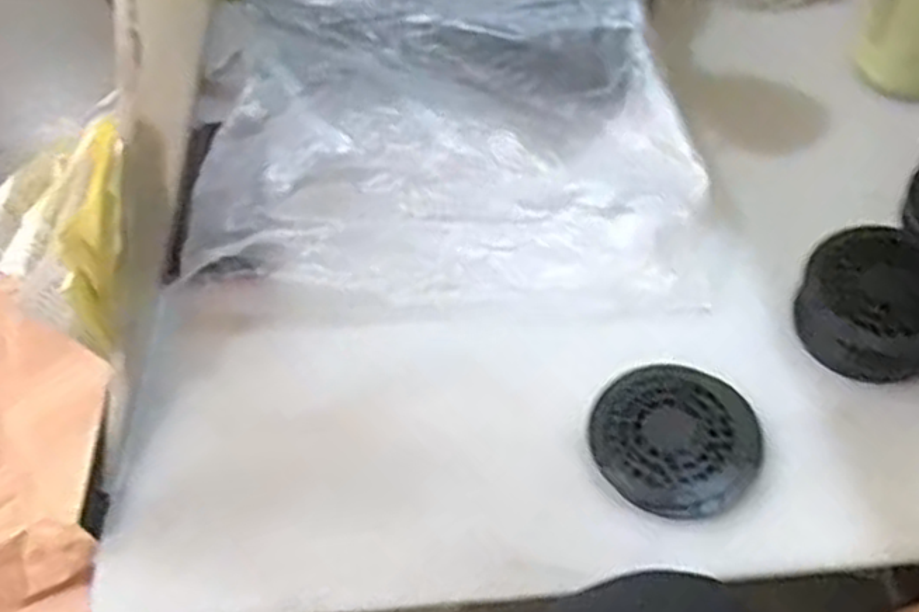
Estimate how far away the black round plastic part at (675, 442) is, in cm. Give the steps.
Endpoints: (587, 442), (764, 442)
True size: about 11.1 cm
Apparent size = 764 - 587 = 177 px
Focal length: about 940 px
Depth = focal length * true size / apparent size = 940 * 11.1 / 177 = 58.9 cm
